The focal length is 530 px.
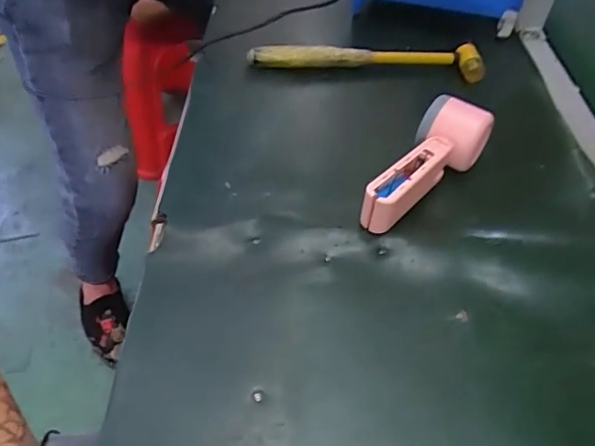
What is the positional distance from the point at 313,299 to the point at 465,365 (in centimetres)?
11.7

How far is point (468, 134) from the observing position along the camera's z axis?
1.528ft

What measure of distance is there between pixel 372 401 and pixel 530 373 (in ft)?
0.379

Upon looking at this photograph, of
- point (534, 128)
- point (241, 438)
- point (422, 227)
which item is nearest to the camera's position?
point (241, 438)

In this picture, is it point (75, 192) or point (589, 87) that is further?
point (589, 87)

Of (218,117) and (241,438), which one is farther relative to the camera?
(218,117)

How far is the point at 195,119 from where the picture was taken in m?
0.594

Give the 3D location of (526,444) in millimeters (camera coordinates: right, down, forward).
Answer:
(146, 142, 340)

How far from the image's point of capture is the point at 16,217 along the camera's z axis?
1.334 metres

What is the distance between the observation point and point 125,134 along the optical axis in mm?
770

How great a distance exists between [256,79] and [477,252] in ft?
0.999

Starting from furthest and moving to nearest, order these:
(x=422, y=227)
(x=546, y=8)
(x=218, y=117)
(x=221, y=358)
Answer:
(x=546, y=8) > (x=218, y=117) > (x=422, y=227) > (x=221, y=358)

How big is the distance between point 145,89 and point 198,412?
1.145 meters

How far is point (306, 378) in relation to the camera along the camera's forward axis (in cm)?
35.9

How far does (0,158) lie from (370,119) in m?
1.197

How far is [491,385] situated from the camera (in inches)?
14.37

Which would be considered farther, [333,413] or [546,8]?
[546,8]

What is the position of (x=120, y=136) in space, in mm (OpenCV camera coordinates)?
(-252, -124, 761)

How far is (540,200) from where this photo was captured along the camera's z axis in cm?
48.0

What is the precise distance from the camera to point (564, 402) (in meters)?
0.360

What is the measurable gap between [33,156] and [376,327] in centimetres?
131.8

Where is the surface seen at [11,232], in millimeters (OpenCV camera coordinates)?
(-702, 24, 1309)

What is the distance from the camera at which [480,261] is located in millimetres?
434
